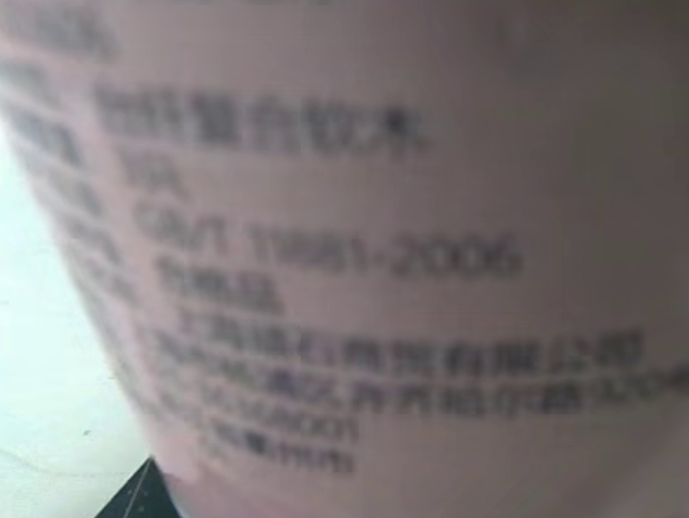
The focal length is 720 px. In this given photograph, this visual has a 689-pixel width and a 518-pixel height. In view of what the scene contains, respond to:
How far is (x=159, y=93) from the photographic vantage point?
4.4 centimetres

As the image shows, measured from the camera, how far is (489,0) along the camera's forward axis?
0.121ft

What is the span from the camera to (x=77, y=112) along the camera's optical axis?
48 millimetres

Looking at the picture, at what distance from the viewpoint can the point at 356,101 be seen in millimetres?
40

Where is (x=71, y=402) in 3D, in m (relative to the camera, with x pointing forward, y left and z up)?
(0.125, 0.046, -0.024)

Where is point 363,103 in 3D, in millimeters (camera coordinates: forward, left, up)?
(40, -1, 8)

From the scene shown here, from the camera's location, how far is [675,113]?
3.8 cm

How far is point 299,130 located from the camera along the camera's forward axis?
0.04 meters

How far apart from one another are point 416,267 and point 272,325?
0.037ft

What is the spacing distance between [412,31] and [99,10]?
0.059 feet

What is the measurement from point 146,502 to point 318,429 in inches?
1.02

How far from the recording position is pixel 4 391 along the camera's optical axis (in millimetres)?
128

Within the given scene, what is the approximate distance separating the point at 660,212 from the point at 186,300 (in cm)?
3.2

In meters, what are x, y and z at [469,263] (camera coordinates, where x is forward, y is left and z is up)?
(0.043, -0.007, 0.000)

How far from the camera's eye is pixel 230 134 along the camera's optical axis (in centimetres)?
4.3

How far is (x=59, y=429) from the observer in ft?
0.40

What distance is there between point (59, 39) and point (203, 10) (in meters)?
0.01
